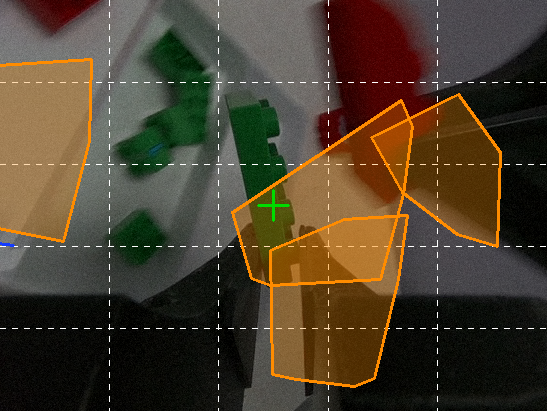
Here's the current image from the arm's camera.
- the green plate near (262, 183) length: 6.8 centimeters.
